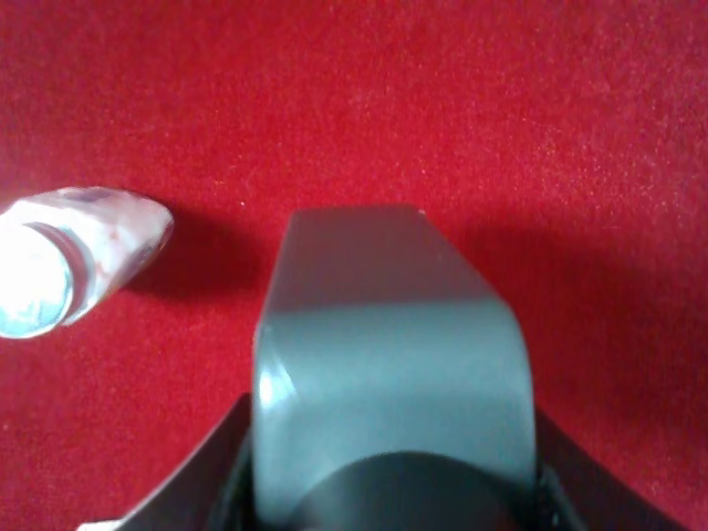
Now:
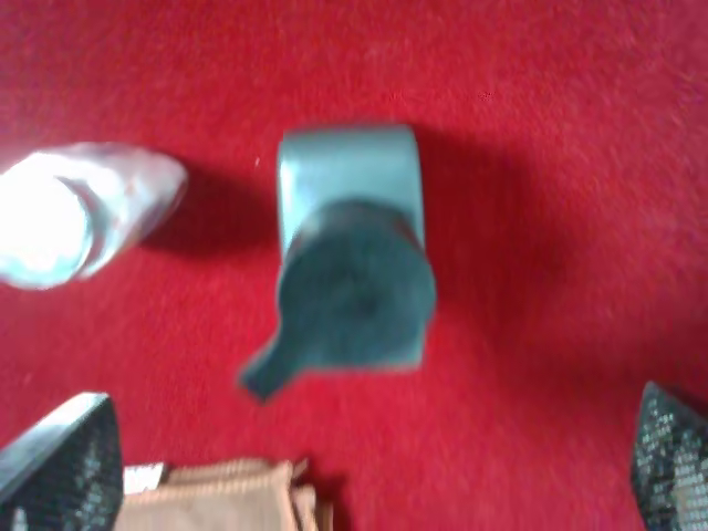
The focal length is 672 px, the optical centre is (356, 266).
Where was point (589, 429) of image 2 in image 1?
hidden
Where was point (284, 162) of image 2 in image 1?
moved
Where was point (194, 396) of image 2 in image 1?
[175, 442]
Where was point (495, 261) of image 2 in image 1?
hidden
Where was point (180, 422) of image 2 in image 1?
[161, 468]
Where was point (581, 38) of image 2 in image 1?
[558, 86]
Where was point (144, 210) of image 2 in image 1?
[128, 256]
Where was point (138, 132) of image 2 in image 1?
[124, 175]
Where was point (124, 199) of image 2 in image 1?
[108, 245]
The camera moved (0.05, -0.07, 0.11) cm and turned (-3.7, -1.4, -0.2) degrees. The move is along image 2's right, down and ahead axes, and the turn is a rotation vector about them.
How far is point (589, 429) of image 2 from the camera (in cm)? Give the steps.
In image 1: hidden, so can't triangulate
Depth ≈ 29.3 cm
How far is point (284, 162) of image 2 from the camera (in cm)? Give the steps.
In image 1: it moved, so can't triangulate
Depth ≈ 16.0 cm
